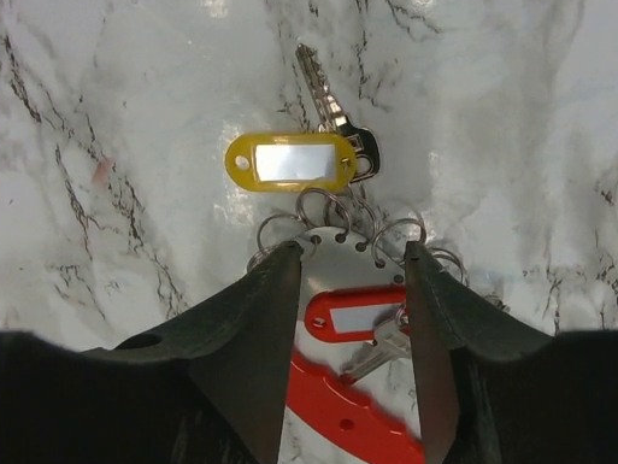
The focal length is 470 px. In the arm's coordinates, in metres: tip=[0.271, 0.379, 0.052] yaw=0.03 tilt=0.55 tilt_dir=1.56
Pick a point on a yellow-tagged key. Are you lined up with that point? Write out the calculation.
Yellow-tagged key: pixel (264, 162)
Spot straight below the gripper: (352, 210)
Error right in the image ≈ -0.032 m
Error up in the image ≈ 0.020 m
Image right, in the arm's axes = (cos(yaw), sin(yaw)) = (cos(0.03), sin(0.03)) = (1.000, 0.030)
Image up, in the arm's axes = (-sin(yaw), cos(yaw)) = (-0.030, 1.000)
Move = error right × image right + error up × image up = -0.032 × (1.000, 0.030) + 0.020 × (-0.030, 1.000) = (-0.033, 0.019) m
New position = tip + move = (0.271, 0.379) + (-0.033, 0.019) = (0.238, 0.398) m
Length of the move = √((-0.033)² + 0.019²) = 0.038 m
Lined up (within 0.02 m)? 0.038 ≥ 0.02, so no
